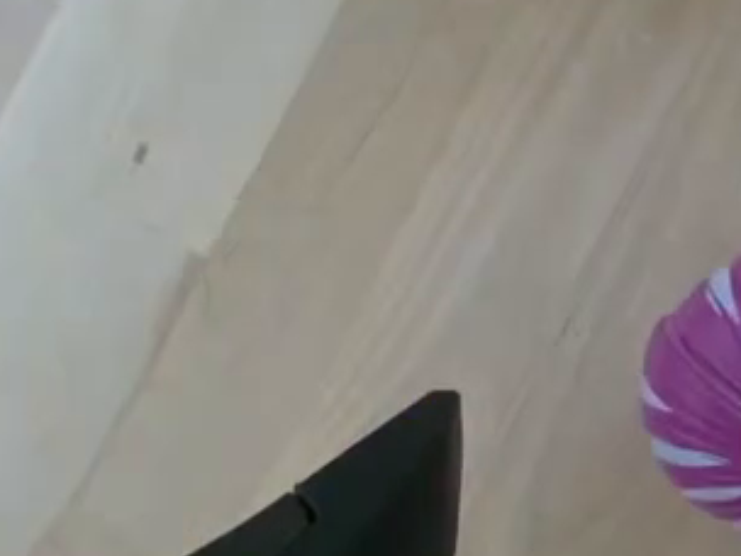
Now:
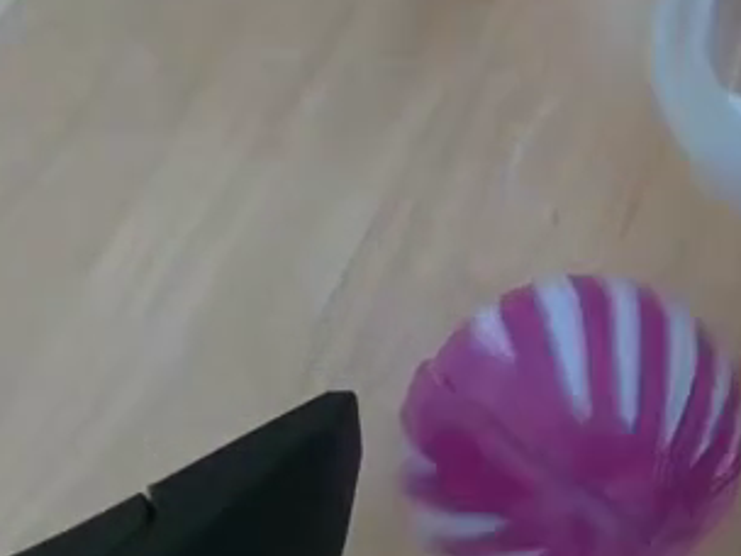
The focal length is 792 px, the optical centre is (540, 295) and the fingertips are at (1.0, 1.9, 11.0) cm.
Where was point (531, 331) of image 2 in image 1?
out of view
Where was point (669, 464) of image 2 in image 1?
out of view
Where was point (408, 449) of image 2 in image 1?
[648, 394]
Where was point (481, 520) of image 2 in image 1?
[704, 457]
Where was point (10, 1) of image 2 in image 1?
[338, 6]
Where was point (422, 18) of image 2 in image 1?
out of view
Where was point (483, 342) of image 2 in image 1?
[714, 304]
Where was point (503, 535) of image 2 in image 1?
[721, 471]
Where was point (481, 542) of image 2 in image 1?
[702, 475]
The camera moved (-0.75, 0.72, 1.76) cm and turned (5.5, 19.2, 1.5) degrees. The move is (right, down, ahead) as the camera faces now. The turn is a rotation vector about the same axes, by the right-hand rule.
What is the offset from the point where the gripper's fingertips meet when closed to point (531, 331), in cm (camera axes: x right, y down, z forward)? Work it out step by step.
Same point in image 1: out of view, so can't triangulate
Depth by eye: about 11.7 cm
Right of the camera = (x - centre x) * depth / focal length = (531 - 540) * 11.7 / 792 = -0.1 cm
Down from the camera = (y - centre y) * depth / focal length = (331 - 295) * 11.7 / 792 = 0.5 cm
From the fingertips = (right, down, depth) - fingertips = (-0.1, 0.5, 11.7) - (1.0, 1.9, 11.0) = (-1.1, -1.4, 0.7) cm
Between the fingers? maybe
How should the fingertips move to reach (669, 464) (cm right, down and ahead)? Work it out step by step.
Same point in image 1: out of view, so can't triangulate
Depth by eye: about 11.5 cm
Right of the camera = (x - centre x) * depth / focal length = (669 - 540) * 11.5 / 792 = 1.9 cm
Down from the camera = (y - centre y) * depth / focal length = (464 - 295) * 11.5 / 792 = 2.5 cm
From the fingertips = (right, down, depth) - fingertips = (1.9, 2.5, 11.5) - (1.0, 1.9, 11.0) = (0.9, 0.6, 0.5) cm
Between the fingers? yes
